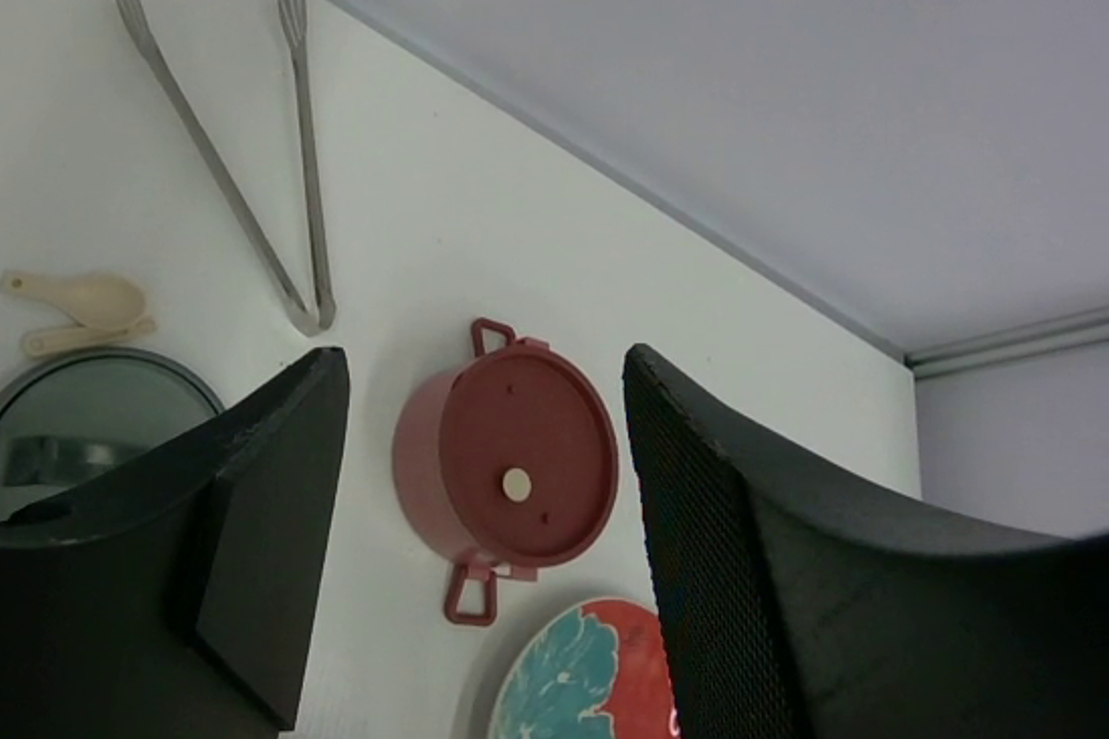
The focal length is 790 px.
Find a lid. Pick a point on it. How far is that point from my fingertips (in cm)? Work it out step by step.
Where the fingertips would meet: at (480, 365), depth ≈ 14.9 cm
Lid: at (530, 445), depth ≈ 53.3 cm
Forward = object depth - fingertip depth = 53.3 - 14.9 = 38.4 cm
Right of the fingertips ≈ 3.6 cm
Down from the fingertips ≈ 10.3 cm
Distance = sqrt(forward^2 + right^2 + down^2) = sqrt(38.4^2 + 3.6^2 + 10.3^2) = 39.9 cm
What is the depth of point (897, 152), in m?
0.677
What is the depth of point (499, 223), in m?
0.666
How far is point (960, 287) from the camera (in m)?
0.840
